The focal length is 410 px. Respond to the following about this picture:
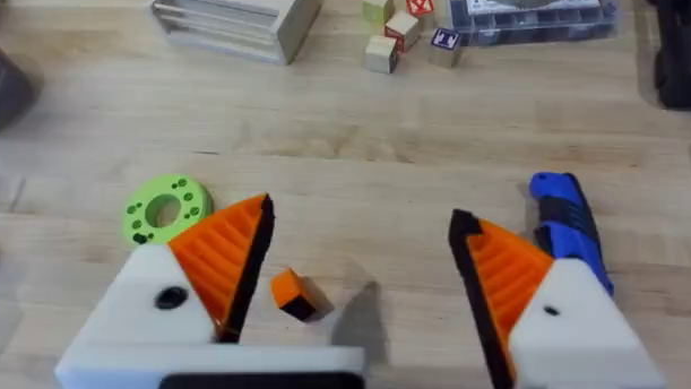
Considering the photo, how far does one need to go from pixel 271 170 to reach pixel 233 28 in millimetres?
206

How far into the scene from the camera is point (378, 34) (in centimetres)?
52.3

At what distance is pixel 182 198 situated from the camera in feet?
1.427

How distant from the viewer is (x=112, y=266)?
0.433 m

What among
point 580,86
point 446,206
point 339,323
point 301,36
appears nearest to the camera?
point 339,323

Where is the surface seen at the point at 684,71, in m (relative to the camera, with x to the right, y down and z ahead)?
(0.329, -0.119, 0.390)

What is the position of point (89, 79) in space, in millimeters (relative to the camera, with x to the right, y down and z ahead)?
(-333, -150, 546)

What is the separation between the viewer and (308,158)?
459 mm

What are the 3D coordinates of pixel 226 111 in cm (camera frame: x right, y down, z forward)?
(-14.2, -10.0, 49.9)

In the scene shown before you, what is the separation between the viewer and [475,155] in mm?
437

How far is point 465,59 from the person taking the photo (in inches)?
19.32

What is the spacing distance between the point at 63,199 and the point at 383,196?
1.181ft

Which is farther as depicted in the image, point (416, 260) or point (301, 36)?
point (301, 36)

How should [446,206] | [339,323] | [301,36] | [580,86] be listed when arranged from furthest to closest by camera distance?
[301,36] → [580,86] → [446,206] → [339,323]

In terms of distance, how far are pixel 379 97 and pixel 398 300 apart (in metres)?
0.234

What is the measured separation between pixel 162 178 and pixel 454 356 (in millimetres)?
343

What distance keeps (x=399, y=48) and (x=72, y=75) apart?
0.429 metres

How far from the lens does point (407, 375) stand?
1.178 ft

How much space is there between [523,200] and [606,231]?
80 mm

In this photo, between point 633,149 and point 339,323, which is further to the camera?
point 633,149

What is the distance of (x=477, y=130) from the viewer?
44.9 centimetres

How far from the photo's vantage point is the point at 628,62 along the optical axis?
0.463 m

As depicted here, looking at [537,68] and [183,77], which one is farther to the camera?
[183,77]
